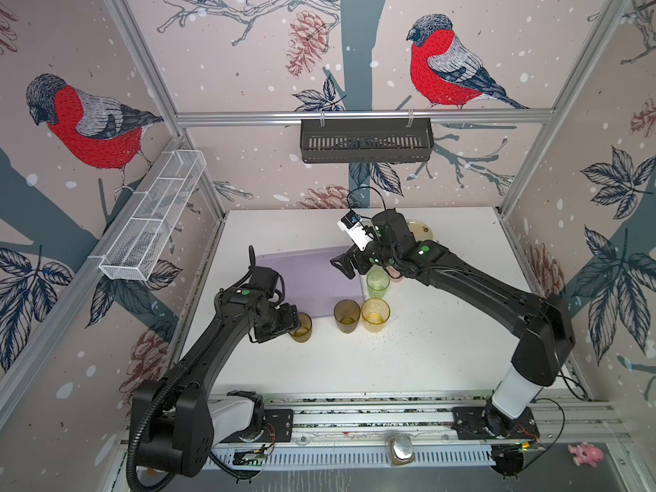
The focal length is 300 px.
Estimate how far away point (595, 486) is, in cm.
68.3
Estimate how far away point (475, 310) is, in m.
0.534
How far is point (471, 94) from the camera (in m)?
0.916
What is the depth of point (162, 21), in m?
0.764
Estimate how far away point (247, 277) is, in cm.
68.3
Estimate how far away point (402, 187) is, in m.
1.197
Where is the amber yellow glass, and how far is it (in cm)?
(375, 312), 93.0 cm
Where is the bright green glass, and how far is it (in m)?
(377, 282), 0.989 m
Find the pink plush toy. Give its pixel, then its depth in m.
(585, 453), 0.683 m
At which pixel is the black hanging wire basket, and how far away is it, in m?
(365, 142), 1.059 m
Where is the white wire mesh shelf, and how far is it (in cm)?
(151, 213), 79.7 cm
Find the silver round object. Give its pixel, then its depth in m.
(399, 452), 0.621 m
